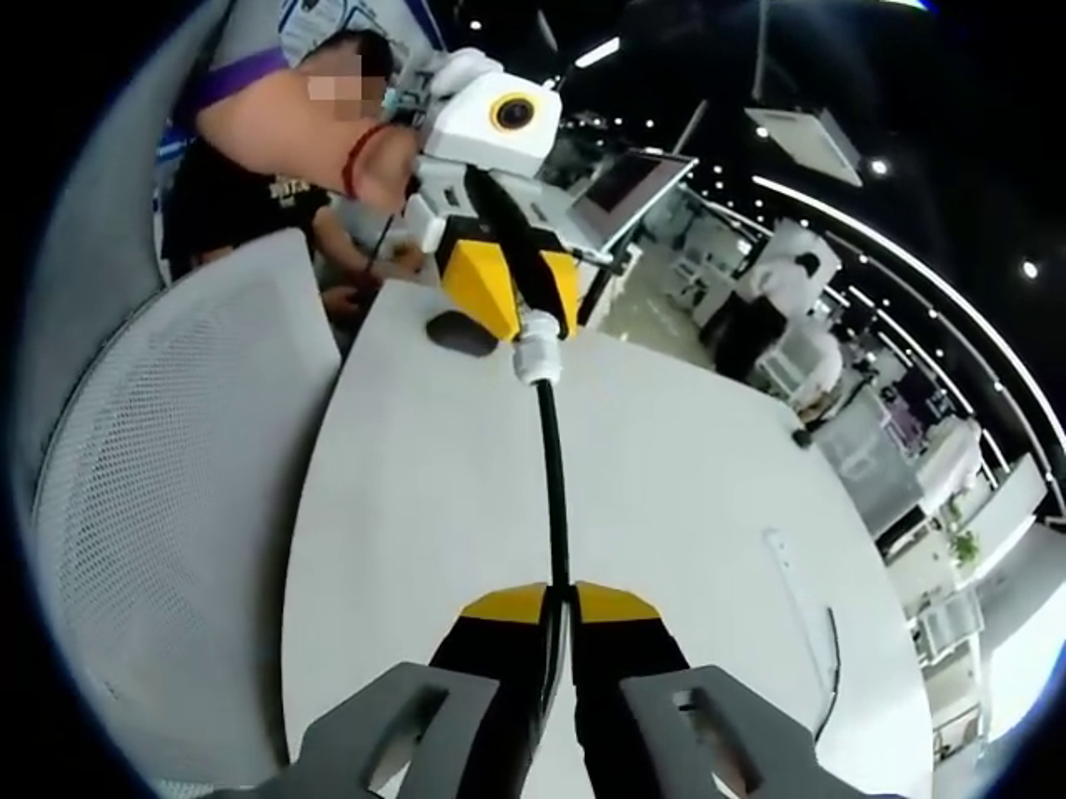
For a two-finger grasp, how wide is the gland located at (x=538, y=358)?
18 mm

